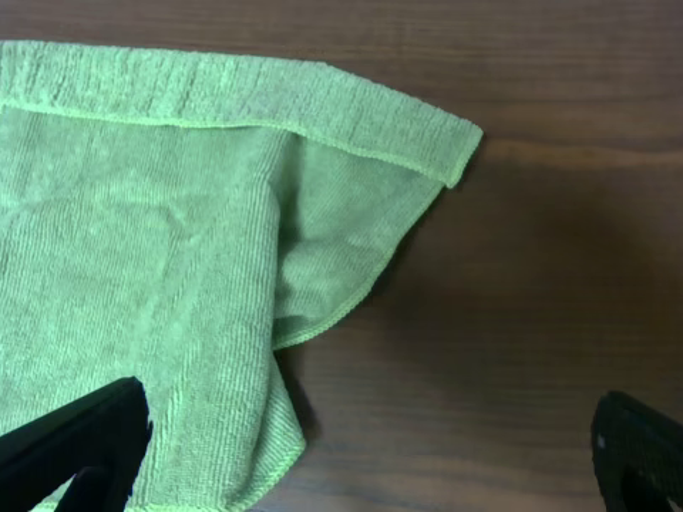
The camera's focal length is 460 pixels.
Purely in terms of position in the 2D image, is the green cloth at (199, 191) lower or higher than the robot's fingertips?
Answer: higher
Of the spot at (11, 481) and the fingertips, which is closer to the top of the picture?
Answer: the fingertips
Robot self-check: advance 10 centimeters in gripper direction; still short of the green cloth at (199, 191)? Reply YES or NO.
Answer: YES
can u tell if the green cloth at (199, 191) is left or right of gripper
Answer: left
